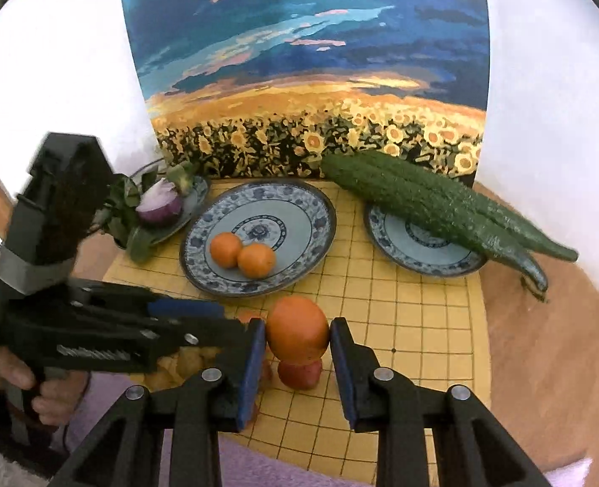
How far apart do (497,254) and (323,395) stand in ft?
0.628

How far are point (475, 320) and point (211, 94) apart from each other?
40.7cm

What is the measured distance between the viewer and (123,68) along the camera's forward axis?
30.2cm

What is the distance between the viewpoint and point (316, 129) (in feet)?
1.005

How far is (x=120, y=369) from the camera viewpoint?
83 mm

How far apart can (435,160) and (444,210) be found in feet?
0.366

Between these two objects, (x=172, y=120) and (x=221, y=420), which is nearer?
(x=221, y=420)

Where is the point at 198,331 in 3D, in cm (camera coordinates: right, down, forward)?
(-5.8, 5.0, 13.5)

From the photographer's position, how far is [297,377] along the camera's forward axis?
6.22 inches

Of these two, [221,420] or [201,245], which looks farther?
[201,245]

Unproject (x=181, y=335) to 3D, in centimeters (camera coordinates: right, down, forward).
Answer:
(-6.4, 4.9, 12.4)

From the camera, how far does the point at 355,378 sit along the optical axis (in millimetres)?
75

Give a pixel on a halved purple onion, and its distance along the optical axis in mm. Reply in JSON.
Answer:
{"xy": [160, 205], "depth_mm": 284}

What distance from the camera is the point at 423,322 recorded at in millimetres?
193

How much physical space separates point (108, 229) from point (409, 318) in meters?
0.379

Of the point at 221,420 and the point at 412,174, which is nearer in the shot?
the point at 221,420

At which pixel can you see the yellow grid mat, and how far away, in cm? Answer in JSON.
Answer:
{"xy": [404, 321], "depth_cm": 19.8}

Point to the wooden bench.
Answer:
(531,334)

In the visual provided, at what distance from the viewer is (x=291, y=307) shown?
0.389ft

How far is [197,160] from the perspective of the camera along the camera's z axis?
1.275ft
